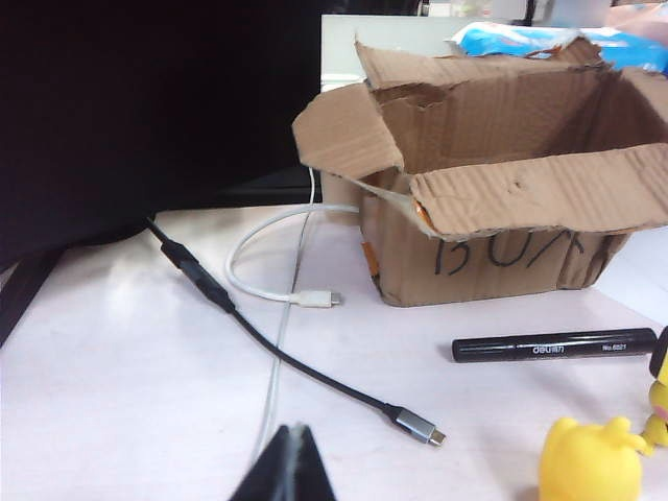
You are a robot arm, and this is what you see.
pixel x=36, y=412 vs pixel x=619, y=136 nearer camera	pixel x=36, y=412
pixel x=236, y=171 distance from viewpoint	16.5 inches
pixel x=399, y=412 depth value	10.6 inches
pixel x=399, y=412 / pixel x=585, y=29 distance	19.0 inches
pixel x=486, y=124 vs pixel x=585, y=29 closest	pixel x=486, y=124
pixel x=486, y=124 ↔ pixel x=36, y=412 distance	14.4 inches
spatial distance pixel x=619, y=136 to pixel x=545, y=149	2.4 inches
